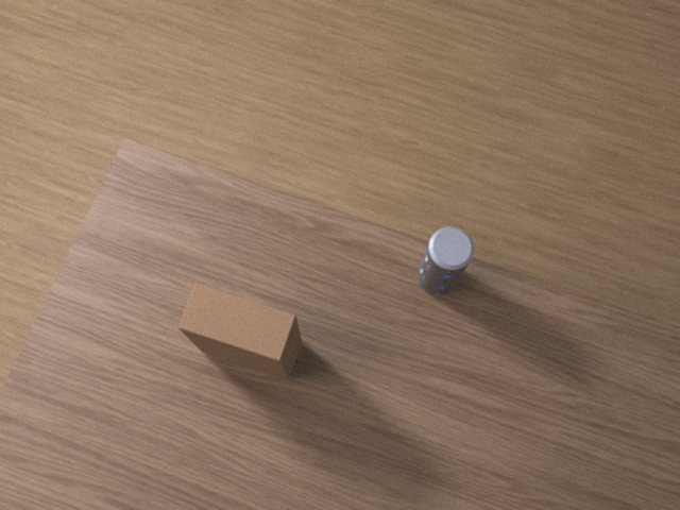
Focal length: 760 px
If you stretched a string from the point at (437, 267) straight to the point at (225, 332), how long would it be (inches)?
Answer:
10.1 inches
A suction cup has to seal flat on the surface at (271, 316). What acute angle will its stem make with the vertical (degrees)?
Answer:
0°
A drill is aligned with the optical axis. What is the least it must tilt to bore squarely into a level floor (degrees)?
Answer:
17°
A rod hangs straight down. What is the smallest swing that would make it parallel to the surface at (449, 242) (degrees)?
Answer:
90°
